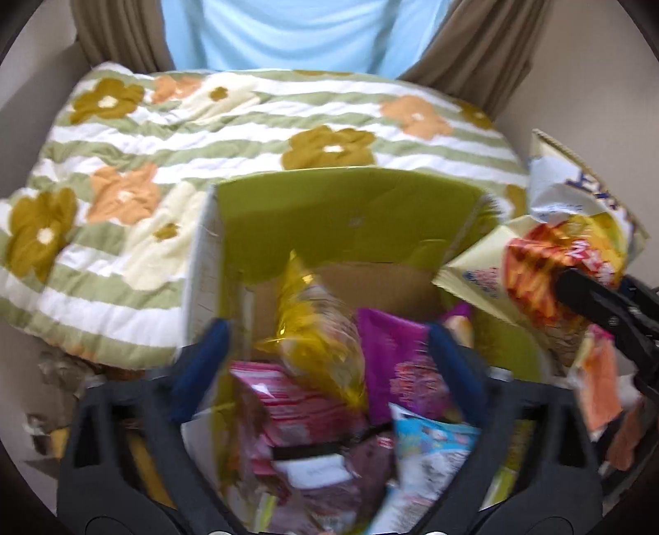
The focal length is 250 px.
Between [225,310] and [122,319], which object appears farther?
[122,319]

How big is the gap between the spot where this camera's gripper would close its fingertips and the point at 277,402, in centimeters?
8.7

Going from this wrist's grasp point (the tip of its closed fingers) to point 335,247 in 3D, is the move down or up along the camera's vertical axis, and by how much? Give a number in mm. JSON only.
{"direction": "up", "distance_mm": 42}

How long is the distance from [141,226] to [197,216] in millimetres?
147

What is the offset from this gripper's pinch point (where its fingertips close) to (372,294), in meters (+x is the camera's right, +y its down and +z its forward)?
(0.049, 0.009, 0.140)

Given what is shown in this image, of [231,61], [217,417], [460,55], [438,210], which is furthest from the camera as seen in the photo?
[231,61]

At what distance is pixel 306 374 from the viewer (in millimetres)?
170

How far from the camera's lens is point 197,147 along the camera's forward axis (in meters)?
0.591

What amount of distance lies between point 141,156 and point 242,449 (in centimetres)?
75.2

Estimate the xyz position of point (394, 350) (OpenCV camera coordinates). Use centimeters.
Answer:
(5.4, 7.8, 19.0)

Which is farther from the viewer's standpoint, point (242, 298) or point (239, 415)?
point (242, 298)

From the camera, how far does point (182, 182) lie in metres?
0.528

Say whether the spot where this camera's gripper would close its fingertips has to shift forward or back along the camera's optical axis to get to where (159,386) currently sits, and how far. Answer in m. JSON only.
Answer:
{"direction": "back", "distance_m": 0.072}

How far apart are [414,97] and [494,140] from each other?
1.296 feet

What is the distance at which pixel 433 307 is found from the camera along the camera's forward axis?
0.887 ft

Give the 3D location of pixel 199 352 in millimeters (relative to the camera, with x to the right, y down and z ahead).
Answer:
(-48, 37, 81)

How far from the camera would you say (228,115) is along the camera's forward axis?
0.655m

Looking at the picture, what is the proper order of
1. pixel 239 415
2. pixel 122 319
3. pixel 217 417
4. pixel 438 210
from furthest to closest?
pixel 122 319 → pixel 438 210 → pixel 239 415 → pixel 217 417

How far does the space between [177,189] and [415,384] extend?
0.609 metres

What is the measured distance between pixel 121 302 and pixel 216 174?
1.208 feet

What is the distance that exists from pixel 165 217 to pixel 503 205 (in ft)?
3.082

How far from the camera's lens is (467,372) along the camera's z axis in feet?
0.236

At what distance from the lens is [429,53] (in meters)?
0.819

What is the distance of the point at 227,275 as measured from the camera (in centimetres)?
19.7

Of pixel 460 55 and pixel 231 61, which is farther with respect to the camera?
pixel 231 61

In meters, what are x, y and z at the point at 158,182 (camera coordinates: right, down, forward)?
(-0.433, -0.183, 0.525)

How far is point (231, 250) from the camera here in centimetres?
20.8
